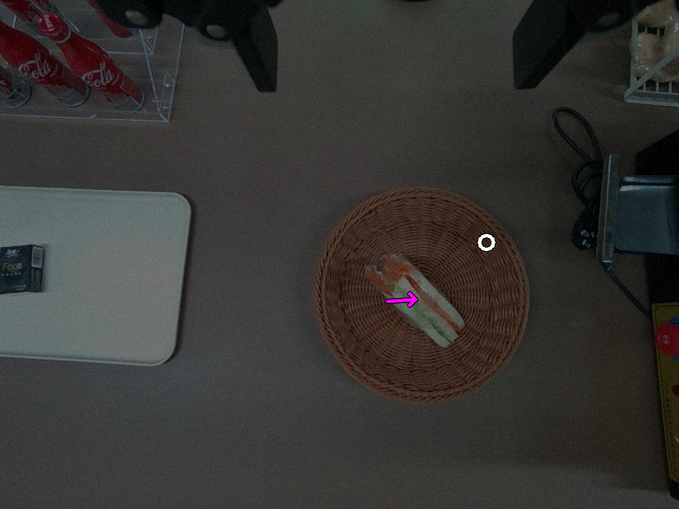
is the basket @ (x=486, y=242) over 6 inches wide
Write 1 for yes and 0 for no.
1
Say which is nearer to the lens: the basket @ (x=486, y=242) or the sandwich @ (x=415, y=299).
the sandwich
